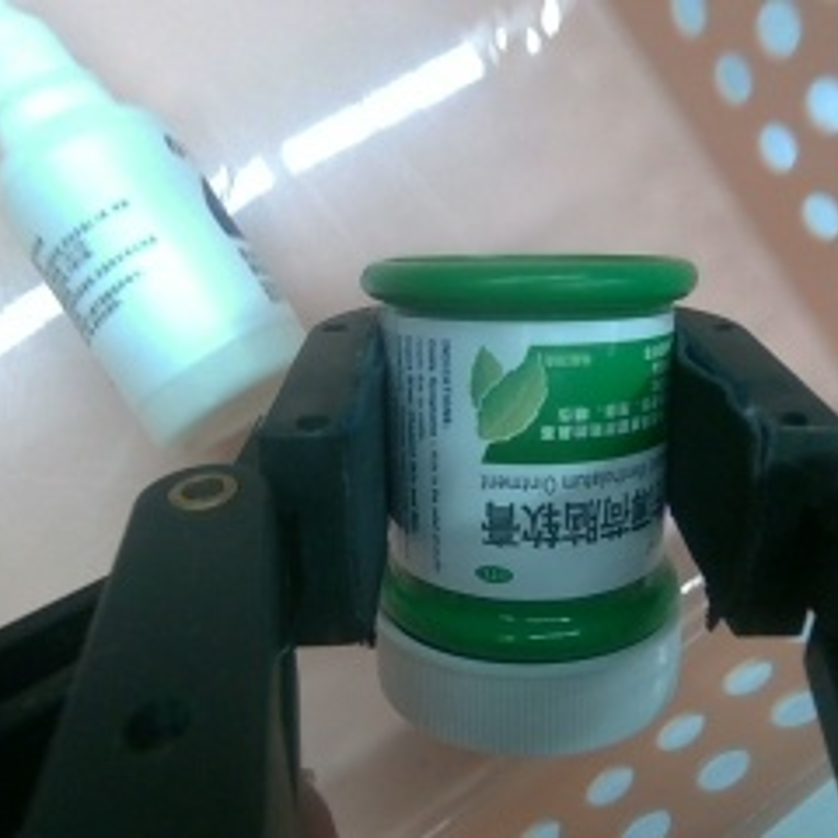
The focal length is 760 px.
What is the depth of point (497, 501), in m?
0.076
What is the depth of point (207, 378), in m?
0.115
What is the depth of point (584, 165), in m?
0.154
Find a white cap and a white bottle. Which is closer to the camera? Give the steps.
White cap: pixel (504, 707), depth ≈ 8.0 cm
White bottle: pixel (190, 329), depth ≈ 11.4 cm
Comparison: 8.0 < 11.4
Answer: white cap
